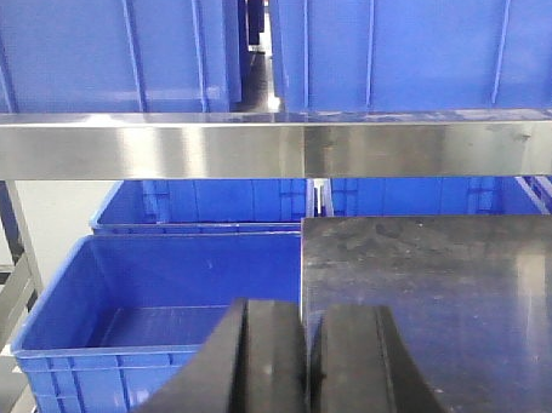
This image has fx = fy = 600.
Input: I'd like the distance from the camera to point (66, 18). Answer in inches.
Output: 23.2 in
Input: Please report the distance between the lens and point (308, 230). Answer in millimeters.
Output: 600 mm
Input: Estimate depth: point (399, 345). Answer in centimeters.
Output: 9.8 cm
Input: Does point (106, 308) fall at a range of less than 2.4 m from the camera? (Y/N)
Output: Y
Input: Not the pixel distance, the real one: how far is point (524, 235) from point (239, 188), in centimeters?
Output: 91.3 cm
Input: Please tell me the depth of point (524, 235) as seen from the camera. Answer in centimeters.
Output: 57.7 cm
